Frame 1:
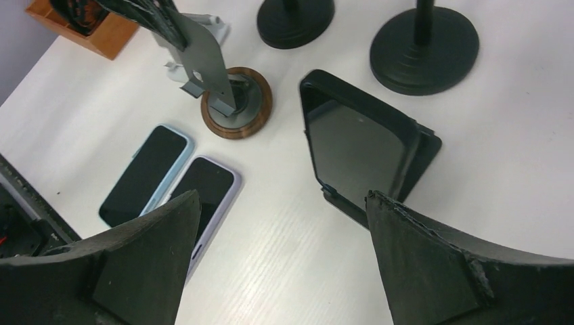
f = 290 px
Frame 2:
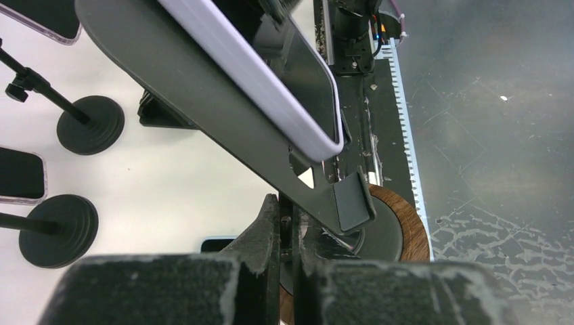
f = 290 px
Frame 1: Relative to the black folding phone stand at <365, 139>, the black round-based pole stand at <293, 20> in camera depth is farther.
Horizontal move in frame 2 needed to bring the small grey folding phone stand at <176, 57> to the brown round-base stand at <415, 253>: right.
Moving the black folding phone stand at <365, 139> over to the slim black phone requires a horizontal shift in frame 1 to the left.
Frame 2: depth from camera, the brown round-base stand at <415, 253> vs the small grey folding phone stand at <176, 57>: farther
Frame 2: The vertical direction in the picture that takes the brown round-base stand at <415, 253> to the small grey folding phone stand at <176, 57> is up.
